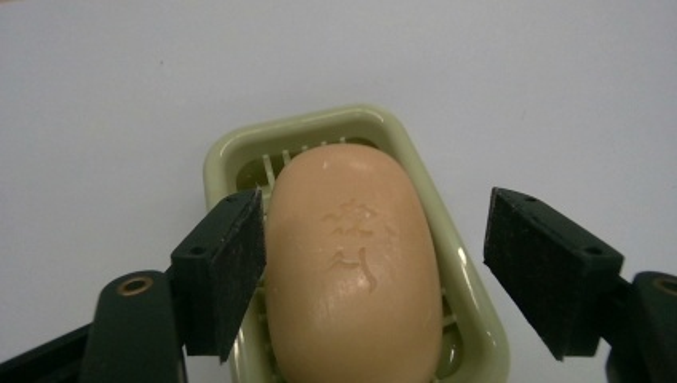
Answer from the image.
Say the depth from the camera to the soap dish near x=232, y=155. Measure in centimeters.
~14.1 centimeters
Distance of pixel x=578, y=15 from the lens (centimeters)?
~24.1 centimeters
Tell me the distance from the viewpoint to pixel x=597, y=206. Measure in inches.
~6.6 inches
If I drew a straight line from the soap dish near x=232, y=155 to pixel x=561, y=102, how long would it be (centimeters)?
~18.6 centimeters
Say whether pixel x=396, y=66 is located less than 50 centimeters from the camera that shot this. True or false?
true
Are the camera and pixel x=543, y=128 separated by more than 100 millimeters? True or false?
true
